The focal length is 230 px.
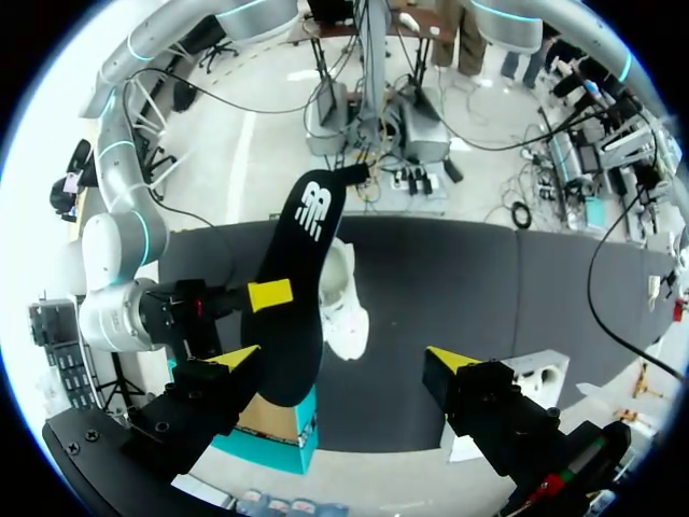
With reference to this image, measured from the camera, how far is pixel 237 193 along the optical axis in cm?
144.4

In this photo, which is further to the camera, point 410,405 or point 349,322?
point 410,405

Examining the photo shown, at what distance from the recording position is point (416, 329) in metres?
0.536

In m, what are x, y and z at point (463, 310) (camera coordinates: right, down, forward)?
(0.305, 0.120, 0.523)

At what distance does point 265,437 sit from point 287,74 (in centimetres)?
245.9

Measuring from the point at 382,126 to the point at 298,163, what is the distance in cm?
60.5

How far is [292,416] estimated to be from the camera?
554 mm

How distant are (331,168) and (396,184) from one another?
0.388 meters

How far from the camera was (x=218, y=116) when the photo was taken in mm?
1527

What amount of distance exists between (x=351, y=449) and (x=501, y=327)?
0.575 metres

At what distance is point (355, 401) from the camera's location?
543 mm

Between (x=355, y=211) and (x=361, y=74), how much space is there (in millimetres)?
1269

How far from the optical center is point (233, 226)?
1.997 ft

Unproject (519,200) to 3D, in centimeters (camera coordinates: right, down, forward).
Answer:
(122.1, -44.5, 120.5)

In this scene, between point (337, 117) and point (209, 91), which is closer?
point (337, 117)

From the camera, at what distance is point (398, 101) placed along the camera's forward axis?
1034 mm

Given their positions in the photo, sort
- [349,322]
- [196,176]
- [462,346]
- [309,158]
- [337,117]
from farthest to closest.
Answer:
[196,176], [309,158], [337,117], [462,346], [349,322]

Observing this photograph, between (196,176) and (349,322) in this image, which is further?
(196,176)

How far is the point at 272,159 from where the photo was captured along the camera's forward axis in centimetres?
142.1

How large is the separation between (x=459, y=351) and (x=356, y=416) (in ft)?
1.099

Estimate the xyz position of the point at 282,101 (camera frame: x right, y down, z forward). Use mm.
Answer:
(-509, -1319, 1450)

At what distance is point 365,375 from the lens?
1.787 ft

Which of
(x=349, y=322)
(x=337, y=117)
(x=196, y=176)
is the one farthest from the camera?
(x=196, y=176)
